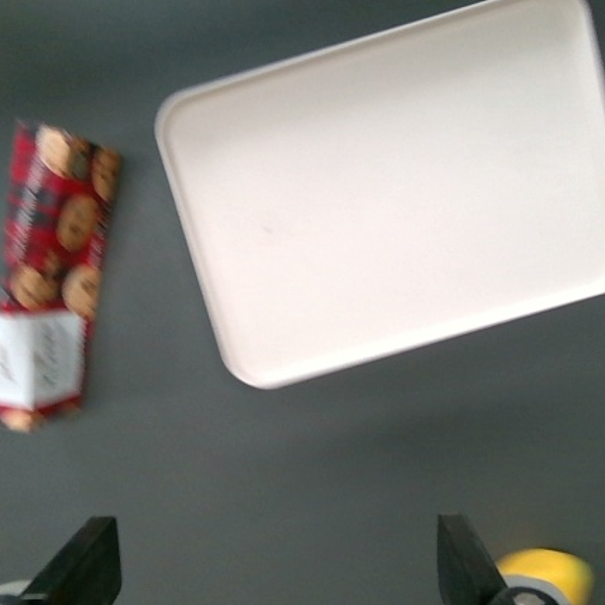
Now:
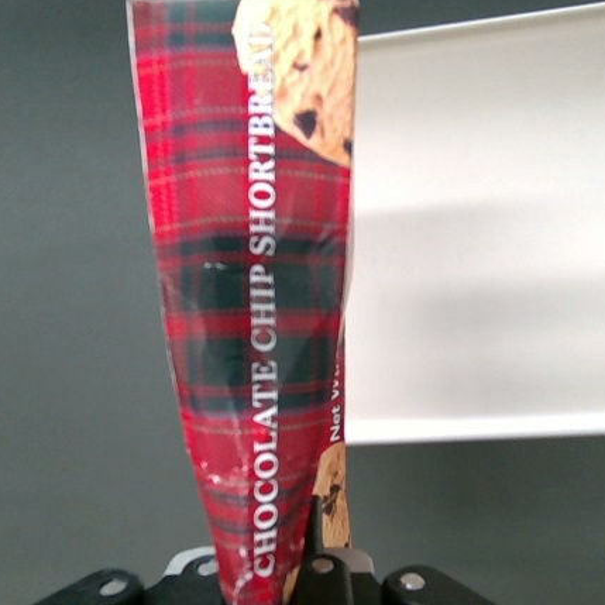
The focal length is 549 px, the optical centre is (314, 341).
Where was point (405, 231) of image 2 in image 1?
[312, 205]
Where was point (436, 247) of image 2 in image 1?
[338, 212]
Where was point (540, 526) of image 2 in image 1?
[467, 412]
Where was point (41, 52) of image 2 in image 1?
[9, 123]
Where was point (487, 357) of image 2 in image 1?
[394, 287]
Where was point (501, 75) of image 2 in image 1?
[355, 81]
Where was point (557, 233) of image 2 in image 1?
[422, 184]
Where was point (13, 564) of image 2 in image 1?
[41, 560]
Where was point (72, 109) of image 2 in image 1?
hidden
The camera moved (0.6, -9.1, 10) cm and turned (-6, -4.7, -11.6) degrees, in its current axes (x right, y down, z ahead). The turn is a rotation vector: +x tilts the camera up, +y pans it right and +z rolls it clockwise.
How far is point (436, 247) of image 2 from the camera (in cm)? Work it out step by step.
In image 1: (338, 212)
Lens distortion: small
With the camera's turn undone = (338, 212) rotated by (6, 4.7, 11.6) degrees = (417, 161)
Shift in y = 161 - 247 = -86 px
Pixels from centre = 161 - 341 = -180 px
Depth = (focal length * move down - pixels from centre * move ahead) / shift = (549 * (-9.1) - (-180) * 10) / (-86) = (-4995.9 - (-1800)) / (-86) = -3195.9 / (-86) = 37.2 cm
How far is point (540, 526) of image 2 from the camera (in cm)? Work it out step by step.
In image 1: (467, 412)
Lens distortion: small
With the camera's turn undone = (467, 412) rotated by (6, 4.7, 11.6) degrees = (502, 390)
Shift in y = 390 - 526 = -136 px
Pixels from centre = 390 - 341 = 49 px
Depth = (focal length * move down - pixels from centre * move ahead) / shift = (549 * (-9.1) - 49 * 10) / (-136) = (-4995.9 - 490) / (-136) = -5485.9 / (-136) = 40.3 cm
